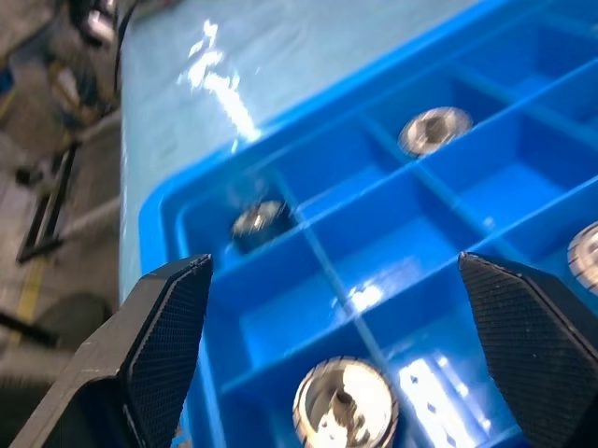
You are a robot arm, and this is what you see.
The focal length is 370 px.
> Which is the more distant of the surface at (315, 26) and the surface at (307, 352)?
the surface at (315, 26)
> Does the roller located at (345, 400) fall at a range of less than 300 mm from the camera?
yes
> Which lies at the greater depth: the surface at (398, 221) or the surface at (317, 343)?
the surface at (398, 221)
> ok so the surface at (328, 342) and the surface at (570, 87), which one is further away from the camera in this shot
the surface at (570, 87)
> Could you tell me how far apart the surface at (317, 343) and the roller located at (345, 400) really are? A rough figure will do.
22 mm
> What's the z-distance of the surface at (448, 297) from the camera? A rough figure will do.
143 mm
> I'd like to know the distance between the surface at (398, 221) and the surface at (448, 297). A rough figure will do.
46 mm
